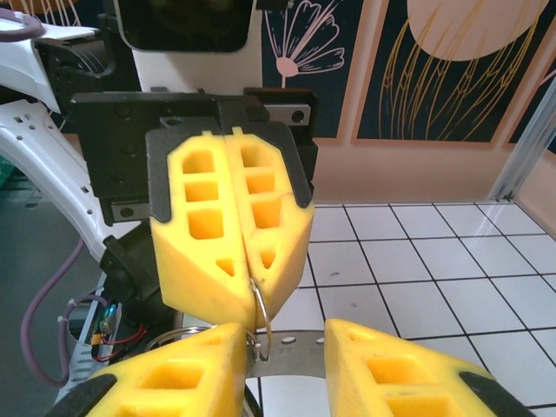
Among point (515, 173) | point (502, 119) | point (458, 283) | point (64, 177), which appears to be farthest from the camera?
point (515, 173)

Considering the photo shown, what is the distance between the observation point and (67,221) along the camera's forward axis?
2.002 ft

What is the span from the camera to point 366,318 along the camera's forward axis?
1.630ft

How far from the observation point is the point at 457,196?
829 mm

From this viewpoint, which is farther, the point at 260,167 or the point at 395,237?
the point at 395,237

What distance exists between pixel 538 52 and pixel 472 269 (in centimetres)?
42.7

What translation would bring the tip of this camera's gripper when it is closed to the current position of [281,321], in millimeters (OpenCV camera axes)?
(3, 120, 389)

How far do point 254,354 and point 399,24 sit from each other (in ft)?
2.09

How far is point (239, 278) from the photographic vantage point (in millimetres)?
93

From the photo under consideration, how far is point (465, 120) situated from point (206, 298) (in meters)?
0.77

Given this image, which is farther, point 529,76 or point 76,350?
point 529,76

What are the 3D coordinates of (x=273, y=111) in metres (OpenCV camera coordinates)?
(-0.002, -0.046, 0.155)

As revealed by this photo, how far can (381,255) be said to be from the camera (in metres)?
0.60

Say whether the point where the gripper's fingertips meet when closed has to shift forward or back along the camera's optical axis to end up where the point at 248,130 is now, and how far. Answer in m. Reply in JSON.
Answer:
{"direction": "forward", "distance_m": 0.032}

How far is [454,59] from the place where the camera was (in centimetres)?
62.7

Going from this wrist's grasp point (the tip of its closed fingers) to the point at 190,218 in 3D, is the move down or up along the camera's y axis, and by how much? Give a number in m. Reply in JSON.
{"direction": "up", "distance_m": 0.033}

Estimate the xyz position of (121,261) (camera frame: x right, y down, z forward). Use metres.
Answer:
(-0.165, 0.052, 0.361)

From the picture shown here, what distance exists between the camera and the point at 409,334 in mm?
480

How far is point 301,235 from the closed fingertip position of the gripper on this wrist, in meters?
0.03

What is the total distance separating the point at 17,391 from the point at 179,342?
0.45 metres

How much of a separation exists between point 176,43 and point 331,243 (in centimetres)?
52.4

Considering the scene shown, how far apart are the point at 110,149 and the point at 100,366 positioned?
0.38 m

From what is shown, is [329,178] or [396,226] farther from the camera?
[329,178]

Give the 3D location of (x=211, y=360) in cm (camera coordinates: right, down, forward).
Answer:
(-1.3, 3.0, 6.9)

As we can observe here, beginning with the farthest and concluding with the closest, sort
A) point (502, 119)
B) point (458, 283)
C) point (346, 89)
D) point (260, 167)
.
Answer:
point (502, 119)
point (346, 89)
point (458, 283)
point (260, 167)

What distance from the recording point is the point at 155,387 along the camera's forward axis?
0.07 metres

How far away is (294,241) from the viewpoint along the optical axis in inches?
4.03
